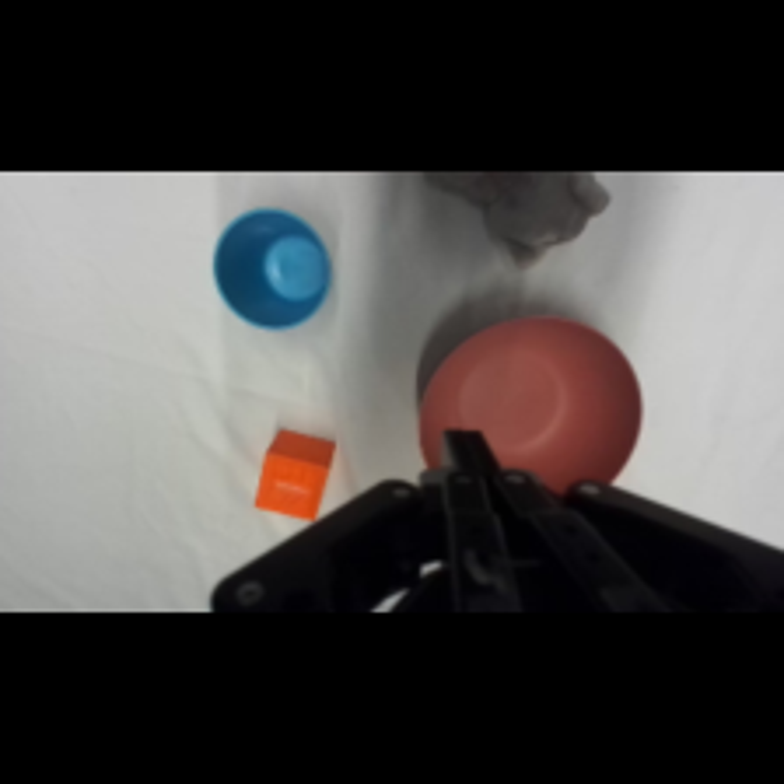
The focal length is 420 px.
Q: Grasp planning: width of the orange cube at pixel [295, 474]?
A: ~0.056 meters.
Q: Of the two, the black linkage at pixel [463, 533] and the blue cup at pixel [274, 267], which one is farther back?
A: The blue cup.
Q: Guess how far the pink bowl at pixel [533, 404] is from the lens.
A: ~0.389 meters.
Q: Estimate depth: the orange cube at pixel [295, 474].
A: ~0.361 meters.
